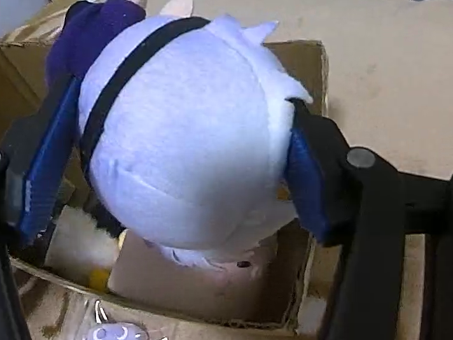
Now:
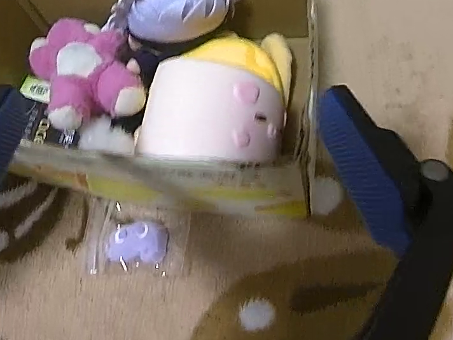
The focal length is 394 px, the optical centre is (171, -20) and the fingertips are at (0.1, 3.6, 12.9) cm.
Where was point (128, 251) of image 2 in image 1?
out of view
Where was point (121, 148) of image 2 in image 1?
[103, 255]
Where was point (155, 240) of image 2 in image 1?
out of view
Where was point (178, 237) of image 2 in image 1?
out of view
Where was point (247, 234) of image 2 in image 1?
out of view
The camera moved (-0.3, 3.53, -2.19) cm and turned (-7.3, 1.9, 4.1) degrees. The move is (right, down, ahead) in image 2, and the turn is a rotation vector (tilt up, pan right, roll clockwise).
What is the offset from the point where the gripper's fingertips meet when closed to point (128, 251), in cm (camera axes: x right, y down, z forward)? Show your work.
Same point in image 1: out of view, so can't triangulate
Depth ~ 20.5 cm
Right of the camera ~ -2.7 cm
Down from the camera ~ 17.1 cm
Offset = (right, down, depth) - fingertips = (-2.7, 17.1, 20.5) - (0.1, 3.6, 12.9) = (-2.8, 13.5, 7.6) cm
Would the fingertips close on that exact spot? no
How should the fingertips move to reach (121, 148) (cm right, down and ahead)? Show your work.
Same point in image 1: (103, 255)
Lens distortion: too large to triangulate
Depth ~ 23.6 cm
Right of the camera ~ -3.2 cm
Down from the camera ~ 10.8 cm
Offset = (right, down, depth) - fingertips = (-3.2, 10.8, 23.6) - (0.1, 3.6, 12.9) = (-3.3, 7.2, 10.7) cm
Would the fingertips close on that exact spot? no
